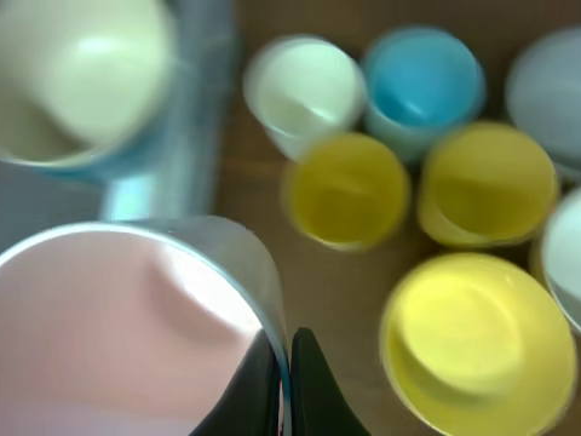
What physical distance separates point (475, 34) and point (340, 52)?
166 mm

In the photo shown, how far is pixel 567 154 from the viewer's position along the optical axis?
32.7 centimetres

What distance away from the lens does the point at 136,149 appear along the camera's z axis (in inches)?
11.46

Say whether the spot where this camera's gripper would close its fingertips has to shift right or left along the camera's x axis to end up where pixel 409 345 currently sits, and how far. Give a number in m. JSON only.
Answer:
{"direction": "right", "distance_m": 0.094}

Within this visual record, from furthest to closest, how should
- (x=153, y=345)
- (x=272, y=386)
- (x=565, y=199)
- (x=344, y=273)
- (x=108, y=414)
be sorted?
(x=344, y=273) > (x=565, y=199) > (x=153, y=345) > (x=108, y=414) > (x=272, y=386)

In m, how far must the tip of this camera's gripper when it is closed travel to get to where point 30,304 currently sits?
0.072

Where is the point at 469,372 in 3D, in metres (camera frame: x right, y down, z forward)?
(0.134, 0.116, 0.296)

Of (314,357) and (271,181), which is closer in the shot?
(314,357)

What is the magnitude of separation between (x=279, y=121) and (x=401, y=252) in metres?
0.144

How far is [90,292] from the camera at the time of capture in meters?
0.129

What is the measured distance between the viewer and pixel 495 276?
0.287m

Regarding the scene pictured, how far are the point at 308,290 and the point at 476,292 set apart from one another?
13.1 centimetres

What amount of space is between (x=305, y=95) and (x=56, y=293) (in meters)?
0.261

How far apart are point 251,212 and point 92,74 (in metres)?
0.199

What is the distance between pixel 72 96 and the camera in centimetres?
35.8

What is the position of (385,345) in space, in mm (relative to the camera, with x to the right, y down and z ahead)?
(65, 87, 270)

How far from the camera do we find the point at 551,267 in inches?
12.10

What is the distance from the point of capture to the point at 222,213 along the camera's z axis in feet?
1.146

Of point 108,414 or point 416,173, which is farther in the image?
point 416,173

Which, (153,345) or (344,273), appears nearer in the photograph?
(153,345)

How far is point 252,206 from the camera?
34.9cm

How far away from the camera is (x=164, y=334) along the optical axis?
0.150 m

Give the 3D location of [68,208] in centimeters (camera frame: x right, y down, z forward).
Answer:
(-21.0, -0.9, 36.5)

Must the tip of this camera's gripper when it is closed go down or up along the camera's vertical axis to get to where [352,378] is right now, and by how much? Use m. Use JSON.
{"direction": "down", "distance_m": 0.090}

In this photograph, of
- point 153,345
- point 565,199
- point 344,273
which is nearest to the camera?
point 153,345

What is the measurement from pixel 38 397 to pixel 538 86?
40.2cm

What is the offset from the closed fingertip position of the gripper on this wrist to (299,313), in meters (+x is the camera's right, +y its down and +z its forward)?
(0.010, 0.043, 0.227)
